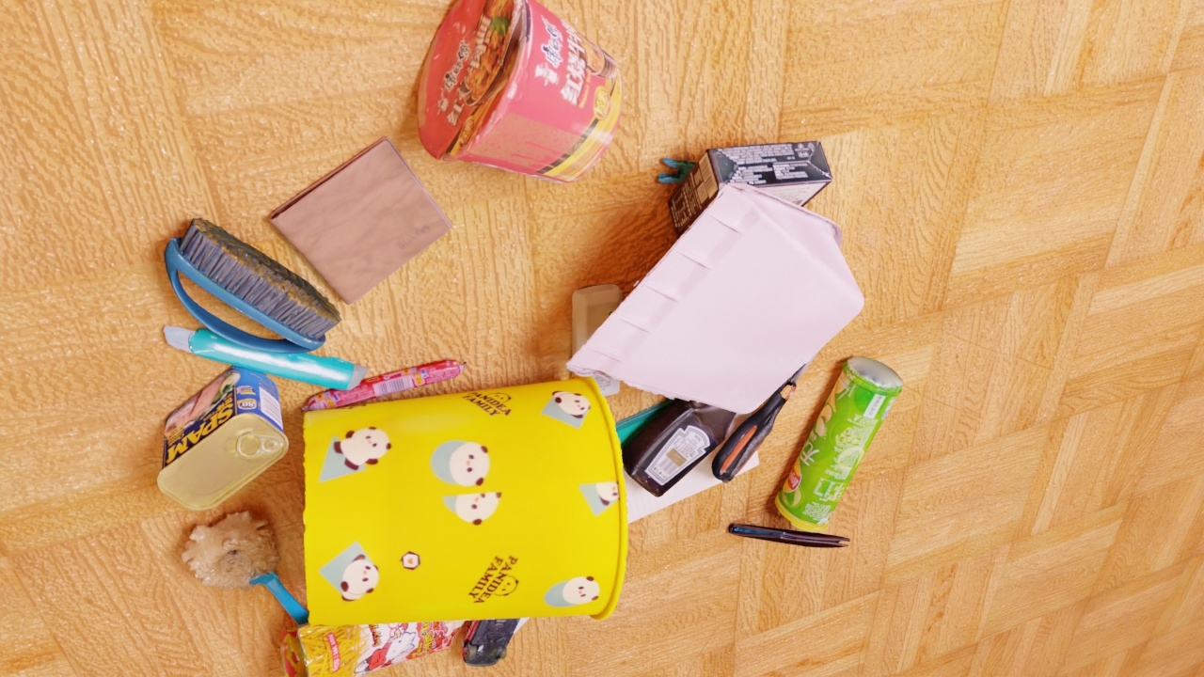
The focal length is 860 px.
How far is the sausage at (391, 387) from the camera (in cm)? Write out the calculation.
Edges: (302, 406), (465, 363)
Physical size across the line of sight ≈ 15.6 cm
Size in pixels = √((465 − 302)² + (406 − 363)²) = 169 px
Distance from the camera = focal length × physical size ÷ size in pixels = 860 × 15.6 ÷ 169 = 79.4 cm
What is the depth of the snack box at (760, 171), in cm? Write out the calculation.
Edges: (668, 201), (827, 163)
Physical size across the line of sight ≈ 15.0 cm
Size in pixels = √((827 − 668)² + (201 − 163)²) = 163 px
Distance from the camera = focal length × physical size ÷ size in pixels = 860 × 15.0 ÷ 163 = 79.1 cm
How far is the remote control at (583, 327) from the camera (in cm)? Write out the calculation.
Edges: (603, 284), (603, 395)
Physical size across the line of sight ≈ 11.1 cm
Size in pixels = 395 − 284 = 111 px
Distance from the camera = focal length × physical size ÷ size in pixels = 860 × 11.1 ÷ 111 = 86.0 cm
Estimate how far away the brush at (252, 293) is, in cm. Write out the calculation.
Edges: (166, 243), (323, 344)
Physical size across the line of sight ≈ 14.8 cm
Size in pixels = √((323 − 166)² + (344 − 243)²) = 187 px
Distance from the camera = focal length × physical size ÷ size in pixels = 860 × 14.8 ÷ 187 = 68.1 cm
